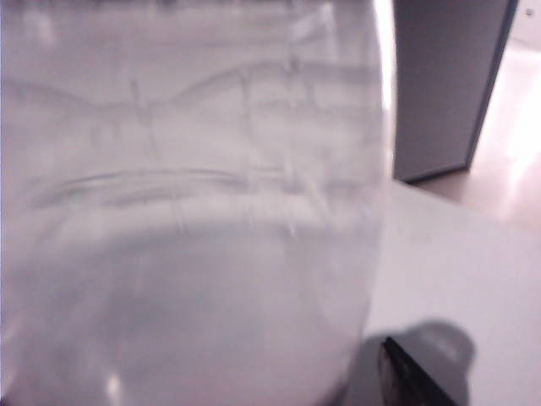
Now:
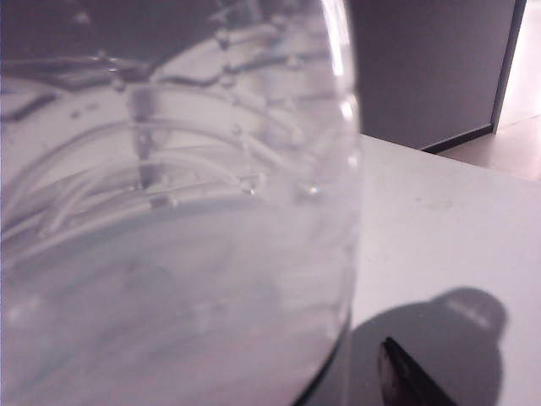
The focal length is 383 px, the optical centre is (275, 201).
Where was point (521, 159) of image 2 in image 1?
[492, 198]
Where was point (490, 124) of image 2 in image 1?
[465, 163]
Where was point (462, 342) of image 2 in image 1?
[433, 372]
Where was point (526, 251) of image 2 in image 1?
[494, 290]
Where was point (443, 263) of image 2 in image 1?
[418, 296]
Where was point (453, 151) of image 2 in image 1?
[430, 184]
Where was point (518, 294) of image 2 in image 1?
[485, 330]
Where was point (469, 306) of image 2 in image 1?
[441, 339]
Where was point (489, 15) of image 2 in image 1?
[470, 61]
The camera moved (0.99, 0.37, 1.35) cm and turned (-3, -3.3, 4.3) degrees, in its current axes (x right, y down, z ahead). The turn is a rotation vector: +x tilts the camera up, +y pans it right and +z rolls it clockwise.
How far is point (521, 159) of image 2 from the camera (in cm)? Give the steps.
Match in image 1: (492, 198)
Lens distortion: small
Without the rotation = (492, 198) rotated by (3, 3.3, -4.3) degrees = (521, 160)
Parallax in y = 160 − 159 = 1 px, too small to triangulate
Estimated depth ≈ 198.8 cm
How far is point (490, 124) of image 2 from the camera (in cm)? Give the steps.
Match in image 1: (465, 163)
Lens distortion: small
Without the rotation = (465, 163) rotated by (3, 3.3, -4.3) degrees = (491, 126)
Parallax in y = 126 − 124 = 2 px, too small to triangulate
Estimated depth ≈ 218.9 cm
